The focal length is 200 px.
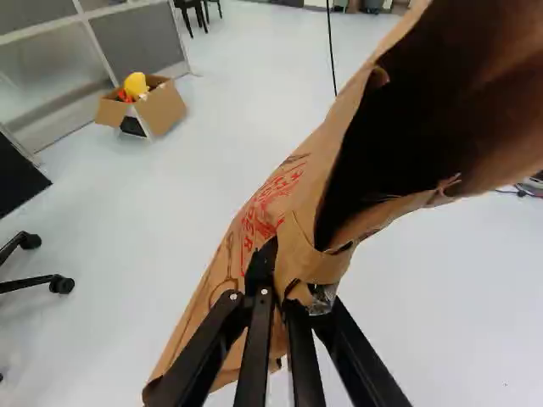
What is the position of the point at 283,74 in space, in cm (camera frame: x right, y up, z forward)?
(6.5, 165.8, 245.0)

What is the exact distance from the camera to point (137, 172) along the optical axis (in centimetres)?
136.9

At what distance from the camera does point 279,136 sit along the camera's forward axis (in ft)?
5.410

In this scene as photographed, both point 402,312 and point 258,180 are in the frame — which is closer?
point 402,312

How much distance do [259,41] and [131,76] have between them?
2839 mm

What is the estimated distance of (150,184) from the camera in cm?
130.8

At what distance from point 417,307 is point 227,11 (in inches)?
272.52

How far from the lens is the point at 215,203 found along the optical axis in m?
1.216

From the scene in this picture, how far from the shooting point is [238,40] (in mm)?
3325

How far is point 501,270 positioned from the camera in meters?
0.992

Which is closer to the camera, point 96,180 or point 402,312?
point 402,312

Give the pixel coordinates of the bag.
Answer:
(293, 192)

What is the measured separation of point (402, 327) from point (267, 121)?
169.8 centimetres

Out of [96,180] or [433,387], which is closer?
[433,387]

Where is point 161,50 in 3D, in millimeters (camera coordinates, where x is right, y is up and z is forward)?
(-1129, 1558, 1943)

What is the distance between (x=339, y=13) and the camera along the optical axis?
16.570 ft

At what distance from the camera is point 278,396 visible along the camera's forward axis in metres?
0.693

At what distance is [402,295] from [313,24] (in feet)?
17.733
